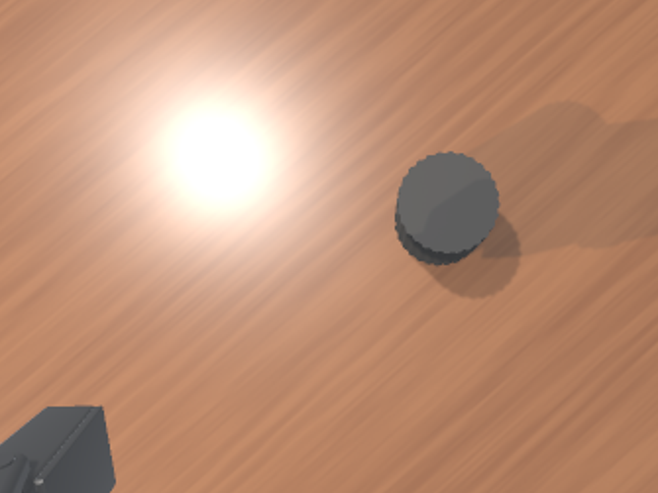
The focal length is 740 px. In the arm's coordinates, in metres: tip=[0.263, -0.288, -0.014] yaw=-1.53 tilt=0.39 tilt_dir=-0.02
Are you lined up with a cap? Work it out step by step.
Cap: at (444, 209)
Going straight down, the gripper lands at: (390, 402)
Error right in the picture ≈ 0.016 m
Error up in the picture ≈ 0.052 m
Picture right, in the arm's axes = (cos(yaw), sin(yaw)) = (cos(-1.53), sin(-1.53)) = (0.041, -0.999)
Picture up, in the arm's axes = (-sin(yaw), cos(yaw)) = (0.999, 0.041)
Move = error right × picture right + error up × picture up = 0.016 × (0.041, -0.999) + 0.052 × (0.999, 0.041) = (0.053, -0.014) m
New position = tip + move = (0.263, -0.288) + (0.053, -0.014) = (0.316, -0.302) m
Length of the move = √(0.053² + (-0.014)²) = 0.055 m
Lined up (within 0.02 m)? 0.055 ≥ 0.02, so no
